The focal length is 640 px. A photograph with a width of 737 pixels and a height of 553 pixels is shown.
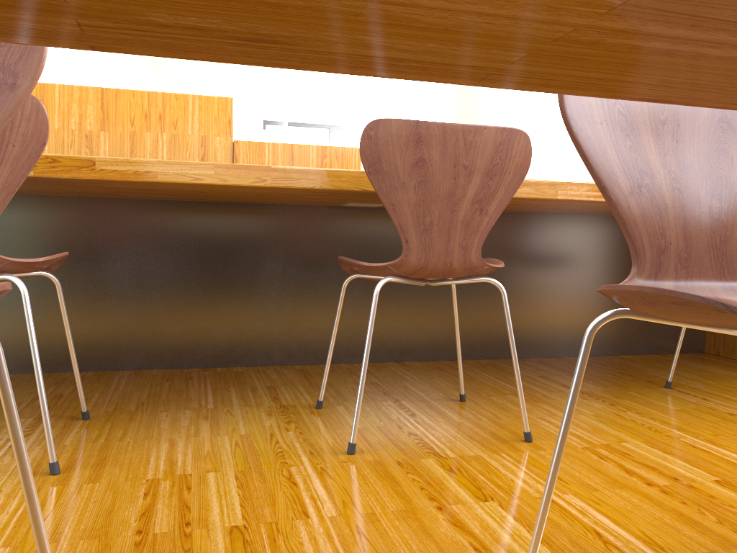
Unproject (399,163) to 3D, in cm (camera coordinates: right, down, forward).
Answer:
(6, -23, 132)

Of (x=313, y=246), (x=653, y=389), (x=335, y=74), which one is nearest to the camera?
(x=653, y=389)

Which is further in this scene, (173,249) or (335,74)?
(335,74)

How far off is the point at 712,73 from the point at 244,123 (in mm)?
6682

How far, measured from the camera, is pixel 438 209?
1.36 meters

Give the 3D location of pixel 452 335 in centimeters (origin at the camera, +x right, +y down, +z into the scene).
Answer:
(31, 22, 237)

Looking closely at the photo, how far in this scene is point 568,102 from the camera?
0.79 metres

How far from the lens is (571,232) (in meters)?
2.48

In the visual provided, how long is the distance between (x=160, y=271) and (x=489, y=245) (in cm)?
118

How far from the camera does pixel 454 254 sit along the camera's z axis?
1394 millimetres

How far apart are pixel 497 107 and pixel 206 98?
120cm

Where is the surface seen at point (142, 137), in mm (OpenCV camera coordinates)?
(-802, -493, 2269)

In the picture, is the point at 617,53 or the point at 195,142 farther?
the point at 195,142

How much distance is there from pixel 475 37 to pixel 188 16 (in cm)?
15

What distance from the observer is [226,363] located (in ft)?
7.09

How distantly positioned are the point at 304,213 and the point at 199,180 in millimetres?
807

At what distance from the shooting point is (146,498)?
108 centimetres

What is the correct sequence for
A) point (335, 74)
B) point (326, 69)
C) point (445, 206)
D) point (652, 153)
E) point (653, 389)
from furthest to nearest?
point (335, 74) → point (653, 389) → point (445, 206) → point (652, 153) → point (326, 69)

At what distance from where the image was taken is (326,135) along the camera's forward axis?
22.9 ft

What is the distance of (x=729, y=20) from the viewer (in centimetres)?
32

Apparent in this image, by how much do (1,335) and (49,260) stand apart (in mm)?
921

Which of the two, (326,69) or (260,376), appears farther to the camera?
(260,376)

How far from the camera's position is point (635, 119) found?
831mm
